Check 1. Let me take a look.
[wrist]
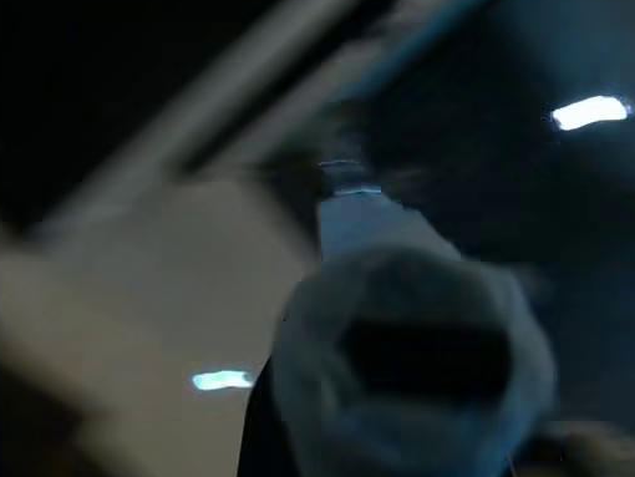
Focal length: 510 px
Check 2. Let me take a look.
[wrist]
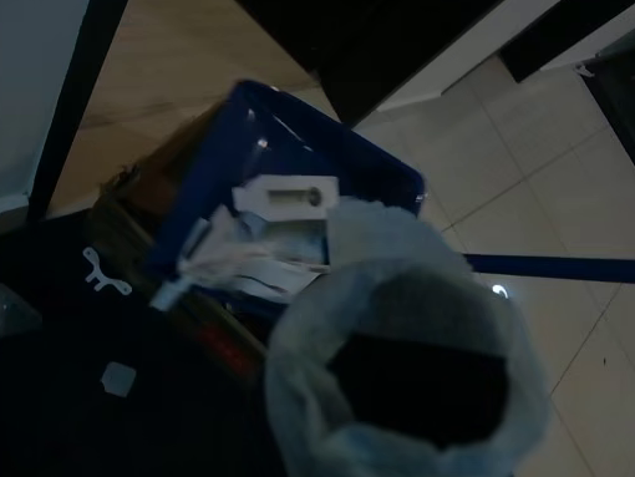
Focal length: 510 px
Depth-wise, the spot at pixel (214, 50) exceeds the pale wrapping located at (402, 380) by 915 mm.
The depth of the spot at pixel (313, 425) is 98 mm.
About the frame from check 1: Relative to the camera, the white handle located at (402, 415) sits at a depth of 97 mm.
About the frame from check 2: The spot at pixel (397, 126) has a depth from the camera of 1250 mm.
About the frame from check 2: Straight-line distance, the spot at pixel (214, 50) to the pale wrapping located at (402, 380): 1025 mm.
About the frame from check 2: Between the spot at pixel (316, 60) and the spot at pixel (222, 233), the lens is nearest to the spot at pixel (222, 233).
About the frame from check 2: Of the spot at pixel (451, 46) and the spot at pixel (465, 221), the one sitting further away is the spot at pixel (465, 221).
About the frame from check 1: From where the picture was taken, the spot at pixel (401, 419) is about 96 mm away.
